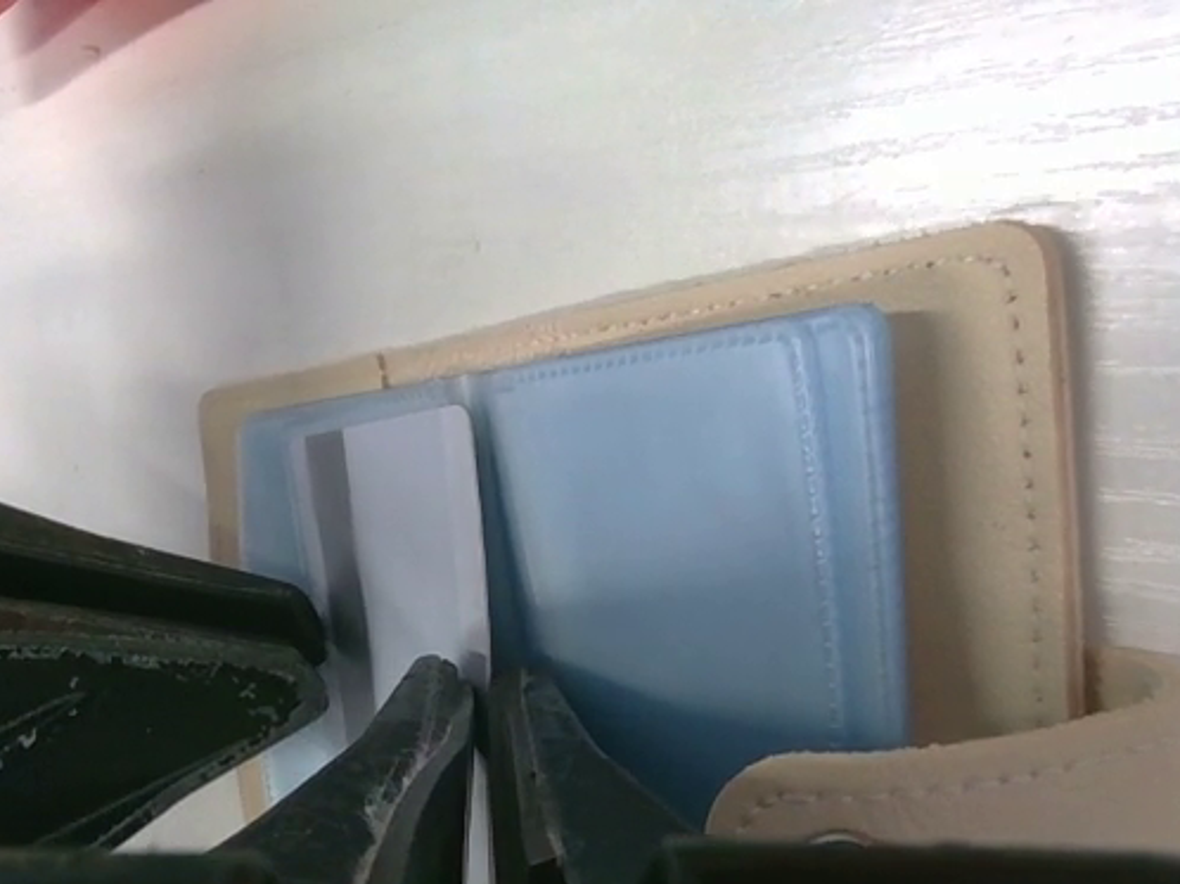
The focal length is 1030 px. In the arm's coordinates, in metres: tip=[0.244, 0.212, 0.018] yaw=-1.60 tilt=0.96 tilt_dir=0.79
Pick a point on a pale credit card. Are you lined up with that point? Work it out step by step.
Pale credit card: at (415, 534)
Going straight down, the gripper lands at: (482, 689)
Offset right in the image ≈ -0.021 m
Offset up in the image ≈ 0.018 m
Image right, in the arm's axes = (cos(yaw), sin(yaw)) = (cos(-1.60), sin(-1.60)) = (-0.029, -1.000)
Image up, in the arm's axes = (-sin(yaw), cos(yaw)) = (1.000, -0.029)
Move = offset right · image right + offset up · image up = -0.021 · (-0.029, -1.000) + 0.018 · (1.000, -0.029) = (0.019, 0.020) m
Goal = tip + move = (0.244, 0.212) + (0.019, 0.020) = (0.263, 0.232) m
Length of the move = √(0.019² + 0.020²) = 0.028 m
Lined up (within 0.02 m)? 0.028 ≥ 0.02, so no
